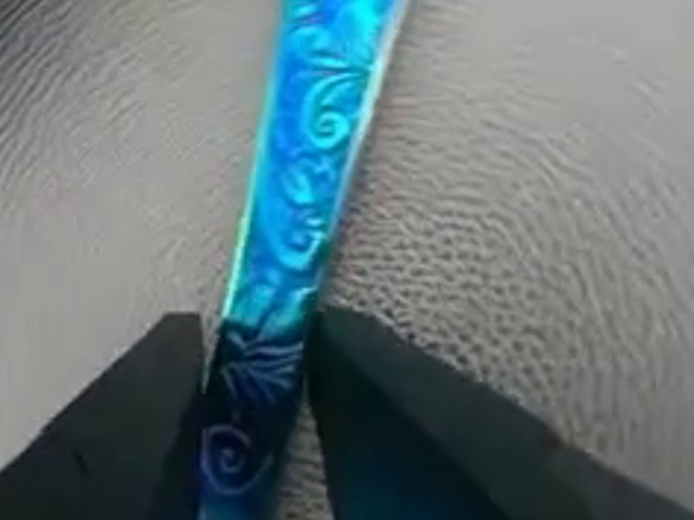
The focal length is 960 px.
Along the camera's viewing axis, the spot at pixel x=301, y=304 is 9.5 cm out.
The vector from the blue utensil at x=316, y=124 to the spot at pixel x=216, y=104 has a length of 1.4 cm.
In the real scene, the spot at pixel x=586, y=69 and the spot at pixel x=301, y=304 are separated by 3.6 cm, point to point.
The blue utensil at x=316, y=124 sits 9.3 cm from the camera.
The 3D distance between the spot at pixel x=142, y=139 and the spot at pixel x=227, y=233 comes to 1.4 cm.
The spot at pixel x=216, y=104 lies at roughly 10.0 cm from the camera.
The range from the camera to the spot at pixel x=324, y=495 is 9.9 cm.
Along the camera's viewing axis, the spot at pixel x=227, y=233 is 10.1 cm out.
